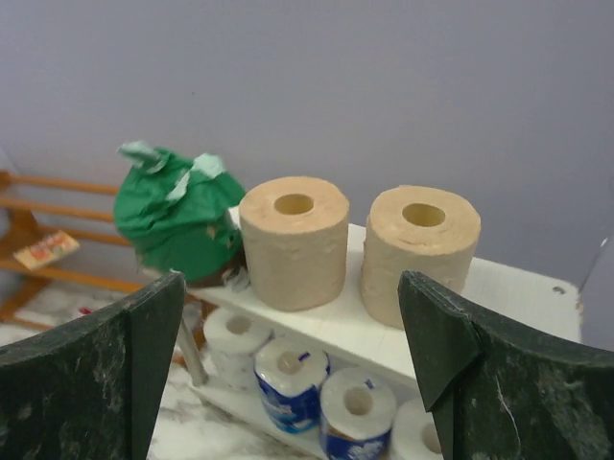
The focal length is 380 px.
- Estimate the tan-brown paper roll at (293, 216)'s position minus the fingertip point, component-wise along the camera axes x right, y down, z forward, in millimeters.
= (-8, -33, 216)
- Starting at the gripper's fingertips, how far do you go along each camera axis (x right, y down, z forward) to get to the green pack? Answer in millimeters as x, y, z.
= (-121, -48, 208)
